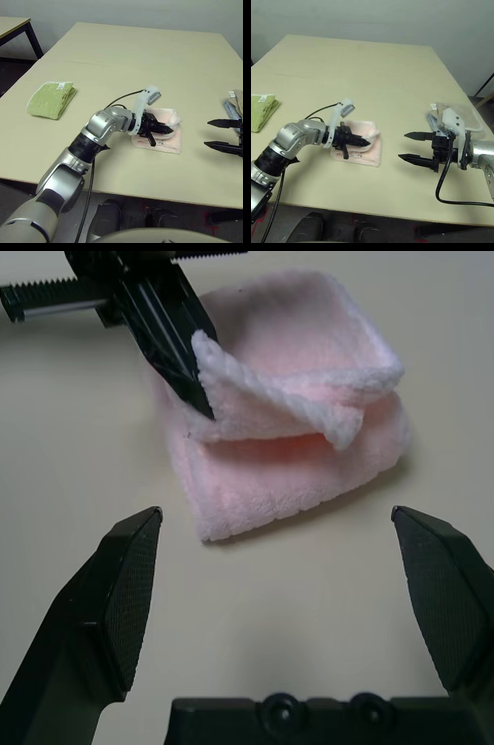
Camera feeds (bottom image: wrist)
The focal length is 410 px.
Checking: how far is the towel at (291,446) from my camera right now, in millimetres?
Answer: 252 millimetres
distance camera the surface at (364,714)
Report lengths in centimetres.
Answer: 6.2 centimetres
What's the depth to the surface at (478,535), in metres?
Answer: 0.255 metres
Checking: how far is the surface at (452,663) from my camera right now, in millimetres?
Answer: 87 millimetres
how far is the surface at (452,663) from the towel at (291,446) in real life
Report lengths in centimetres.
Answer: 17.9 centimetres
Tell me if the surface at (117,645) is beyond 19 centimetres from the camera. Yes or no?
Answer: No
